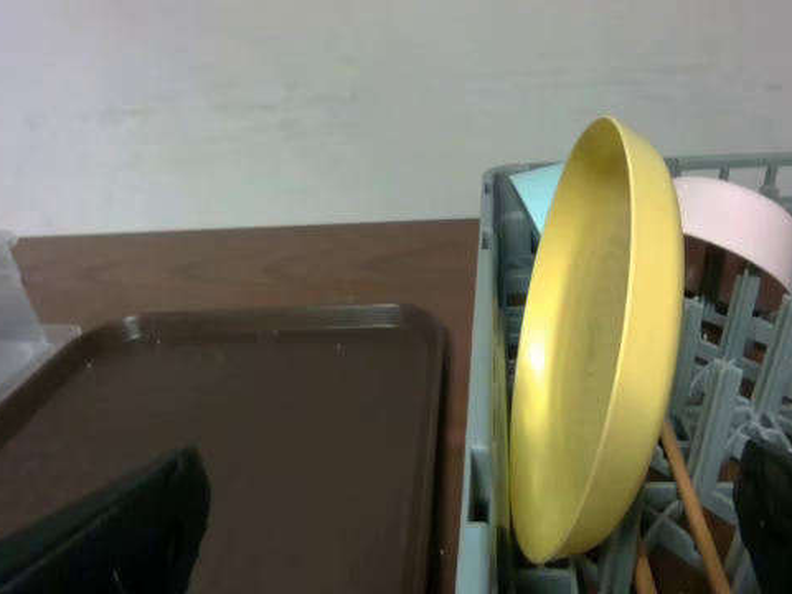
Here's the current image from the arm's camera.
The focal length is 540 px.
What is the current distance between the fingertips and the chopsticks at pixel 688,494? Report lengths in cm. About 20.5 centimetres from the chopsticks at pixel 688,494.
